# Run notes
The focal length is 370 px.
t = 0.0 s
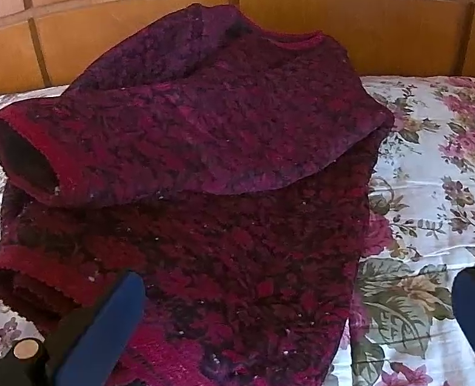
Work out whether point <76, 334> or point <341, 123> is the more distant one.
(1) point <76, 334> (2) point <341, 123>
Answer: (2)
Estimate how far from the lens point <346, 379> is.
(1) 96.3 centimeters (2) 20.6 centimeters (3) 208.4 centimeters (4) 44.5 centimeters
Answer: (2)
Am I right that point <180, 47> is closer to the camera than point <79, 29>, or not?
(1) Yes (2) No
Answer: (1)
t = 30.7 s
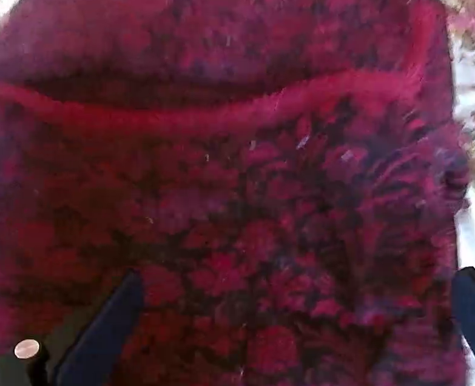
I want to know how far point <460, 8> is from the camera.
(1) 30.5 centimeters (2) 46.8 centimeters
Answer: (1)
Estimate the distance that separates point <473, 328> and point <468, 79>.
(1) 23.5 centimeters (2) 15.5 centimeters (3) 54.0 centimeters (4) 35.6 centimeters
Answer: (1)
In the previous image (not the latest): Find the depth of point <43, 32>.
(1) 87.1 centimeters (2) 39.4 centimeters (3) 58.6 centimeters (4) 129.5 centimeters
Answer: (3)
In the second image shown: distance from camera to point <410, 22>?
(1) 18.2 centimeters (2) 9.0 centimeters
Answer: (1)
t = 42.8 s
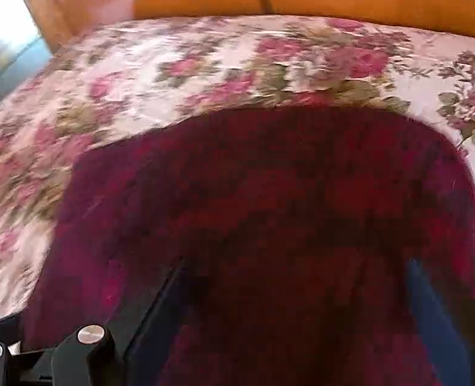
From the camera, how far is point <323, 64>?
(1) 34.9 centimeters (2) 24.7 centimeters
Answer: (1)
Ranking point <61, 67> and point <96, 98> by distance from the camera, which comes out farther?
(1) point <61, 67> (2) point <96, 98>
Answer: (1)
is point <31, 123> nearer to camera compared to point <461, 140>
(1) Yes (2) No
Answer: (2)
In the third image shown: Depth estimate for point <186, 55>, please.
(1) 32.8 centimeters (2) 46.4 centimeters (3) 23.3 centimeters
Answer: (2)
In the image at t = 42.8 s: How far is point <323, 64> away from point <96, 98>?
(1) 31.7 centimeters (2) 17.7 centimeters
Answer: (1)
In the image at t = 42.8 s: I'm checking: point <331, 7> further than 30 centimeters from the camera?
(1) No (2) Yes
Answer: (2)
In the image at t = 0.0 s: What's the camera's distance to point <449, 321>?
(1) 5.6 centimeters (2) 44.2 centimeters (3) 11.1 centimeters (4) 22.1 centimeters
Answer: (4)
